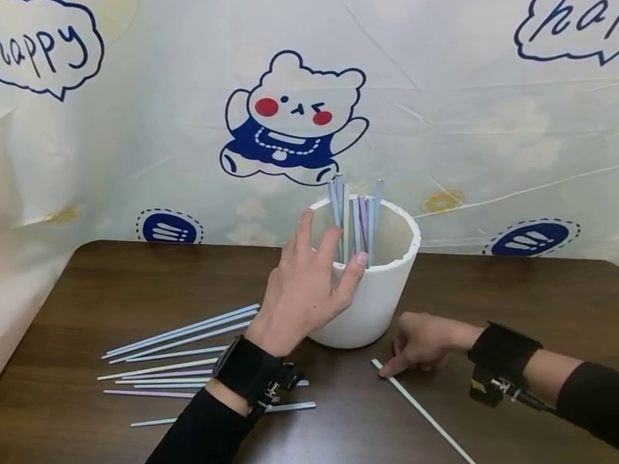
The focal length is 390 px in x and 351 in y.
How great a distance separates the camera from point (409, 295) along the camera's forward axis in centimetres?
65.8

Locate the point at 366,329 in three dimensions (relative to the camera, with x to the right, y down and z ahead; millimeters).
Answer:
(79, 152, 549)

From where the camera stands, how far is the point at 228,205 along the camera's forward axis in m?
0.67

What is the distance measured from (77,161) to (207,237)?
0.874ft

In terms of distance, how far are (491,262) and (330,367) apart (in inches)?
16.08

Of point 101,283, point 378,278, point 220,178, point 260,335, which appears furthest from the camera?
point 101,283

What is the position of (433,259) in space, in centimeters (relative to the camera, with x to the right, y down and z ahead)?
(23.9, 6.0, 78.7)

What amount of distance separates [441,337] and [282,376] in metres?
0.20

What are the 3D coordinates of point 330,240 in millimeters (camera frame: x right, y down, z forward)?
(24, 10, 449)

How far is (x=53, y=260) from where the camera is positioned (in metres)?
0.67

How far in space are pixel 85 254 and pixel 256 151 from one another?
0.43 meters

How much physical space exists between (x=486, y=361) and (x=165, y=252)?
0.58 m

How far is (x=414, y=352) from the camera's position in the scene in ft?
1.68

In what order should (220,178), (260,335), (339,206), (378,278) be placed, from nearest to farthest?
(260,335) → (378,278) → (339,206) → (220,178)

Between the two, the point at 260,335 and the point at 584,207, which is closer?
the point at 260,335

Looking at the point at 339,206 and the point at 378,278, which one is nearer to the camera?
the point at 378,278

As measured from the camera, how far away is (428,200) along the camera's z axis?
649mm

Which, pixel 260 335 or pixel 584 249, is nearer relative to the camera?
pixel 260 335

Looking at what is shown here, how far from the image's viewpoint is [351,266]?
1.422 ft

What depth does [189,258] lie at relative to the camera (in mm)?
747

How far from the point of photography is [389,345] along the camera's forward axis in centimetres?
59.3

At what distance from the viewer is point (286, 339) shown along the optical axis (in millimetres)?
392

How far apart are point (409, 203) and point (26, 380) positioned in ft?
2.13
